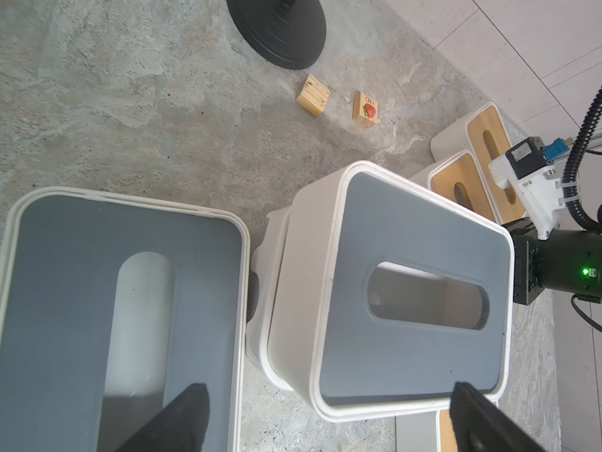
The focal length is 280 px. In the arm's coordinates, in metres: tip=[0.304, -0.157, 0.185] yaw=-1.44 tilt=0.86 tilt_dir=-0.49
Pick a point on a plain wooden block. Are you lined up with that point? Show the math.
Plain wooden block: pixel (314, 95)
Going straight down, the gripper lands at: (235, 342)
Gap right in the image ≈ 0.080 m
Gap up in the image ≈ 0.230 m
Image right, in the arm's axes = (cos(yaw), sin(yaw)) = (cos(-1.44), sin(-1.44)) = (0.130, -0.991)
Image up, in the arm's axes = (-sin(yaw), cos(yaw)) = (0.991, 0.130)
Move = gap right × image right + gap up × image up = 0.080 × (0.130, -0.991) + 0.230 × (0.991, 0.130) = (0.238, -0.049) m
New position = tip + move = (0.304, -0.157) + (0.238, -0.049) = (0.542, -0.206) m
Length of the move = √(0.238² + (-0.049)²) = 0.243 m
Lined up (within 0.02 m)? 0.243 ≥ 0.02, so no
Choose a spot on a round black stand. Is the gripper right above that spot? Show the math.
Round black stand: pixel (273, 2)
Going straight down, the gripper lands at: (235, 342)
Gap right in the image ≈ 0.028 m
Gap up in the image ≈ 0.311 m
Image right, in the arm's axes = (cos(yaw), sin(yaw)) = (cos(-1.44), sin(-1.44)) = (0.130, -0.991)
Image up, in the arm's axes = (-sin(yaw), cos(yaw)) = (0.991, 0.130)
Move = gap right × image right + gap up × image up = 0.028 × (0.130, -0.991) + 0.311 × (0.991, 0.130) = (0.312, 0.013) m
New position = tip + move = (0.304, -0.157) + (0.312, 0.013) = (0.616, -0.144) m
Length of the move = √(0.312² + 0.013²) = 0.312 m
Lined up (within 0.02 m)? 0.312 ≥ 0.02, so no
